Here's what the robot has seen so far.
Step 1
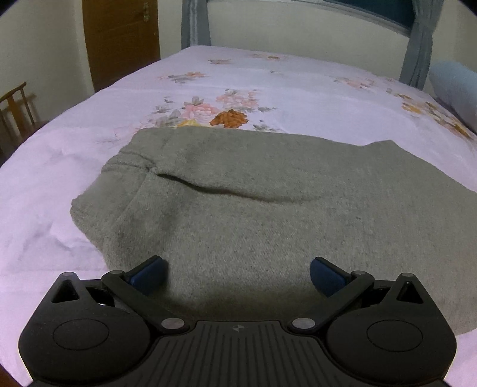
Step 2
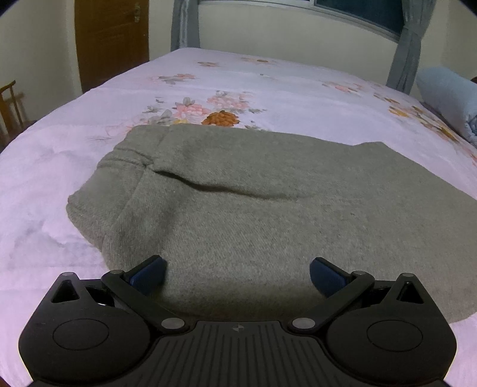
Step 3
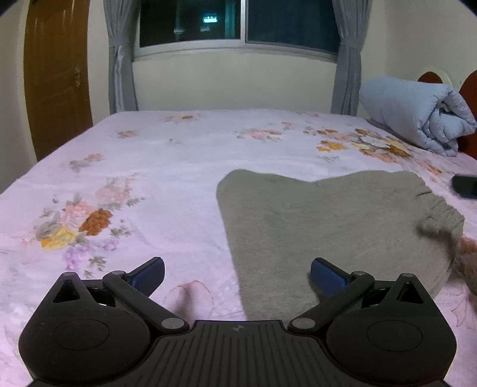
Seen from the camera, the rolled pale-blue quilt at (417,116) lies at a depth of 61 cm.
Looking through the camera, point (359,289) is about 8 cm away.
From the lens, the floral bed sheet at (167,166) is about 44 cm away.
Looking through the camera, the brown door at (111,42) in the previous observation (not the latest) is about 126 cm away.
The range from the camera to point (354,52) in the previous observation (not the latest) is 121 cm.
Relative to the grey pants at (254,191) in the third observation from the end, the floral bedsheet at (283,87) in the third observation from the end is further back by 28 cm.
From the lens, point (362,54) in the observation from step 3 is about 128 cm away.
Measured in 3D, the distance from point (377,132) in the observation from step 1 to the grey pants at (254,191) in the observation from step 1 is 29 cm.
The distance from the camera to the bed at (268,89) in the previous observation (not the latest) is 47 cm.
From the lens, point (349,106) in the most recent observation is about 145 cm away.
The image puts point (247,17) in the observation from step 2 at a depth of 116 cm.
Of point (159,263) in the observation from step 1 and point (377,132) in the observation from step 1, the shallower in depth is point (159,263) in the observation from step 1.
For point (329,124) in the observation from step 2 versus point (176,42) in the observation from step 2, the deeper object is point (176,42) in the observation from step 2.
